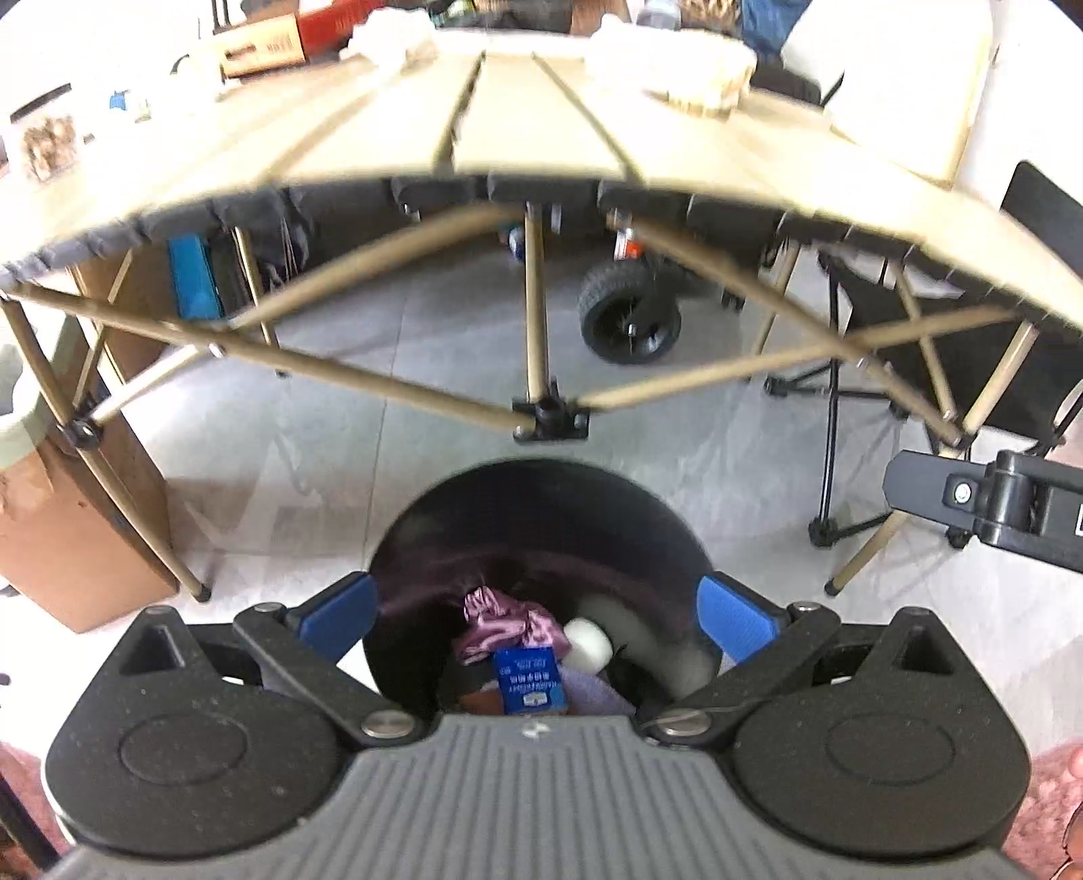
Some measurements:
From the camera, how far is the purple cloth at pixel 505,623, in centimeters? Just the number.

45.8

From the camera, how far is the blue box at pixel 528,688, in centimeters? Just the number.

41.0

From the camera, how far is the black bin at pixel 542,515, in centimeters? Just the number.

39.0

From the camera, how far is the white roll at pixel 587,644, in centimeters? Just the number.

48.0

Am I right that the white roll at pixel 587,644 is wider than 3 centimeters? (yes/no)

Yes.

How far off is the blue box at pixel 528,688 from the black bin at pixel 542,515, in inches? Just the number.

6.3

